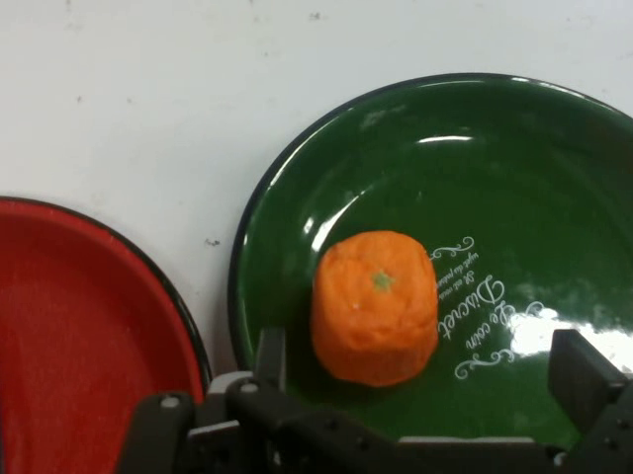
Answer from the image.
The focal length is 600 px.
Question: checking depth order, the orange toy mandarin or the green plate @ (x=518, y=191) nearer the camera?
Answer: The orange toy mandarin

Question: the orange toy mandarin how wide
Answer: 5.1 centimetres

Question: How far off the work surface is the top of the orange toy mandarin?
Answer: 4.9 centimetres

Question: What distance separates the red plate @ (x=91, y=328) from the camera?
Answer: 28.4 centimetres

